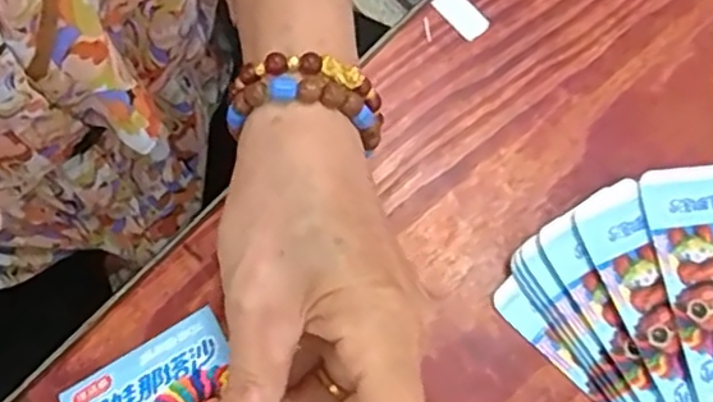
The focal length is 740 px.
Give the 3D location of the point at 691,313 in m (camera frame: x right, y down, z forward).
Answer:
(0.162, 0.054, 0.371)

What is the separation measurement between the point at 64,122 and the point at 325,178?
13.2 cm

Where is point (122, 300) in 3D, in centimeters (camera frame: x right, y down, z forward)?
(-12.0, 5.1, 37.0)

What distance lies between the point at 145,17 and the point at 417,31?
177 millimetres

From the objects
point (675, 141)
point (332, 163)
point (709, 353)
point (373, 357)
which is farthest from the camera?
point (675, 141)

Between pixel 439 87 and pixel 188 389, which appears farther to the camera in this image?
pixel 439 87

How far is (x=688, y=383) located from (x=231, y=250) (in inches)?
9.54

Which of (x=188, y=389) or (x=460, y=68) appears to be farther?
(x=460, y=68)

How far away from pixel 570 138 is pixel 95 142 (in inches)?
10.23

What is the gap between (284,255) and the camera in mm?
229

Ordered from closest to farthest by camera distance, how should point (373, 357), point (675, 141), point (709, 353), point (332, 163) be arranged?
1. point (373, 357)
2. point (332, 163)
3. point (709, 353)
4. point (675, 141)

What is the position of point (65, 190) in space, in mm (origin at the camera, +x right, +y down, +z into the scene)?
(-156, -6, 387)

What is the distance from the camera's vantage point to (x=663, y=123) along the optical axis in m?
0.419

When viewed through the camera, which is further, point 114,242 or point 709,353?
point 114,242

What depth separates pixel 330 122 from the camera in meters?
0.253

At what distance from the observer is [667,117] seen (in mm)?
421

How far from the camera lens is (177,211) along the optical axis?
459mm

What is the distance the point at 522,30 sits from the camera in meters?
0.427

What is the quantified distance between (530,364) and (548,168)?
10.5 cm

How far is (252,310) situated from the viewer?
0.229 m

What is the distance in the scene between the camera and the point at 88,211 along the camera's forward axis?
0.401 meters

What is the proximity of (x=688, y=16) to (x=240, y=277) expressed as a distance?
33.3 centimetres

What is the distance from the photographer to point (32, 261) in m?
0.413
